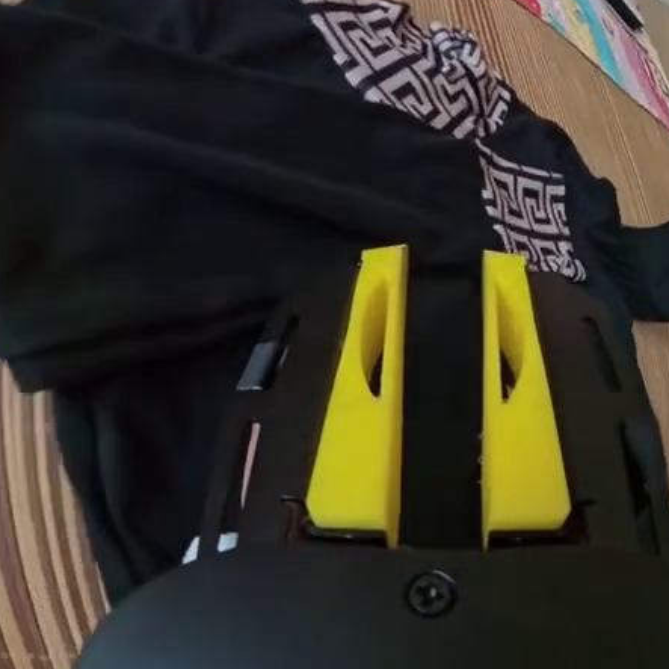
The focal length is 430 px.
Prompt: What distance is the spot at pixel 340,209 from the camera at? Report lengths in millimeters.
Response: Roughly 230 mm from the viewpoint.

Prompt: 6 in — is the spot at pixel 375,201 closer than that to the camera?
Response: no

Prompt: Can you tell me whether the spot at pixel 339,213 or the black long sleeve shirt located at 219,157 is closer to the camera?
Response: The black long sleeve shirt located at 219,157, it seems.

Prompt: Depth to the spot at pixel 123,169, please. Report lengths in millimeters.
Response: The spot at pixel 123,169 sits about 176 mm away.

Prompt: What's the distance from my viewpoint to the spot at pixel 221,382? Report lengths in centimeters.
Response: The depth is 19.1 cm.

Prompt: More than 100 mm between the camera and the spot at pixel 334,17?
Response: yes

